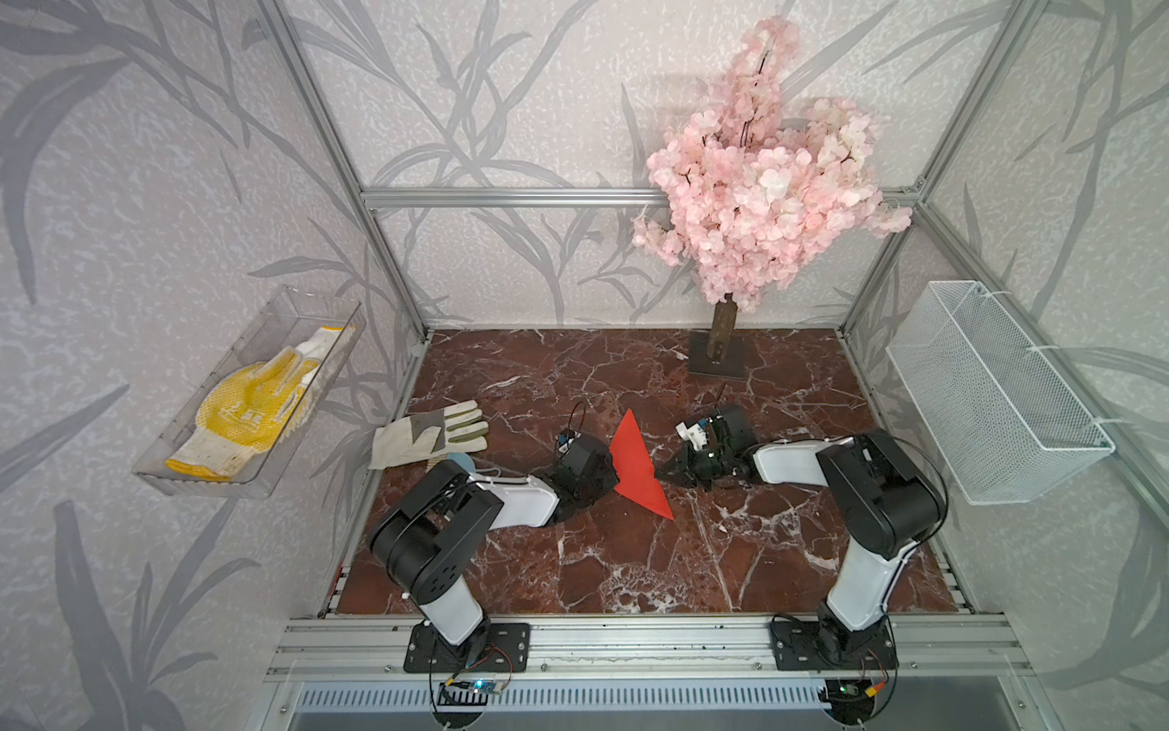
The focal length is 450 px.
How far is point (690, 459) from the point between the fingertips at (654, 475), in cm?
10.3
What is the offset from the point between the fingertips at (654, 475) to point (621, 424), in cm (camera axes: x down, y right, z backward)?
-9.2, -6.8, -10.4
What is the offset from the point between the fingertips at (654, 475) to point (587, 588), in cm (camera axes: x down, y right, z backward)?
17.9, -13.2, 11.1
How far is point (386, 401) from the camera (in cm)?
111.3
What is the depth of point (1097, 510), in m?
0.633
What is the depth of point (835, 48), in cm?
77.7
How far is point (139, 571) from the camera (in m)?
0.542
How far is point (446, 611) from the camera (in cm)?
56.7
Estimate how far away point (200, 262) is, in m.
0.618
